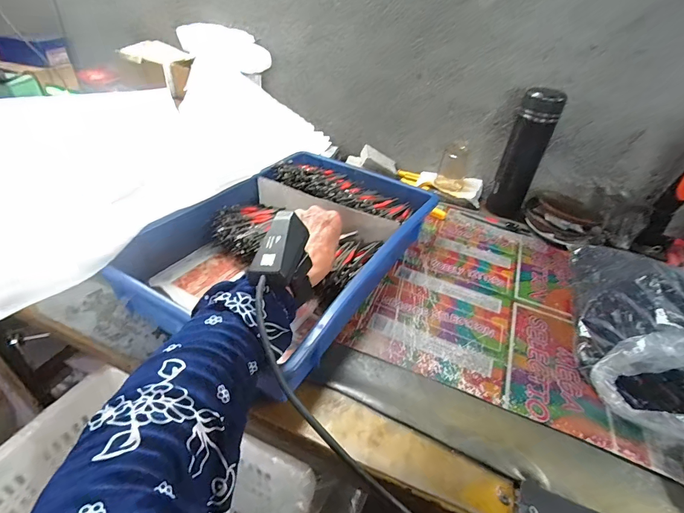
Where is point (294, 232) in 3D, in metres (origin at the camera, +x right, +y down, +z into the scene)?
(-0.041, -0.021, 0.308)

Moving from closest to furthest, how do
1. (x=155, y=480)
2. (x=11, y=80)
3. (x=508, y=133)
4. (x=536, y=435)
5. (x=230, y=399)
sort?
(x=155, y=480) < (x=230, y=399) < (x=536, y=435) < (x=508, y=133) < (x=11, y=80)

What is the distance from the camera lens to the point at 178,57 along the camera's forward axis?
0.772 metres

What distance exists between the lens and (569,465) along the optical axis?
34.1 centimetres

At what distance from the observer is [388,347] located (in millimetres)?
434

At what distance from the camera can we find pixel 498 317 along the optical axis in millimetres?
494

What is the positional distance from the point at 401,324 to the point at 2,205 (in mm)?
587

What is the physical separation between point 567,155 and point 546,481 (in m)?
0.590

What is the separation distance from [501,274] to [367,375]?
0.302 metres

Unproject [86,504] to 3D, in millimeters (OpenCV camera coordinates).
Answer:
(-115, 112, 161)

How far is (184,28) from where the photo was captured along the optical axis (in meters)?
0.767

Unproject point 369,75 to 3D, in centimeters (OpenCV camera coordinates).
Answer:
(5.7, -37.8, 75.1)

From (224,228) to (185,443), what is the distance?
36.5 centimetres

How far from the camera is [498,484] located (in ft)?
1.048

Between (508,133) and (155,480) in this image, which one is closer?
(155,480)

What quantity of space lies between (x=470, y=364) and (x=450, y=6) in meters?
0.593

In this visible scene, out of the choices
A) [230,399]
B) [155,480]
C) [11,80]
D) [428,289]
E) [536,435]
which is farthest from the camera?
[11,80]

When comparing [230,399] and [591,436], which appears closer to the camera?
[230,399]

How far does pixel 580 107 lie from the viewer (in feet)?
1.954

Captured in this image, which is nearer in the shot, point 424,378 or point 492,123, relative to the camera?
point 424,378

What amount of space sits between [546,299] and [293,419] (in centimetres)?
40.7

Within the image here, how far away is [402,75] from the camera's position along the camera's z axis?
724 millimetres

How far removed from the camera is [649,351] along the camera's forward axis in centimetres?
37.8
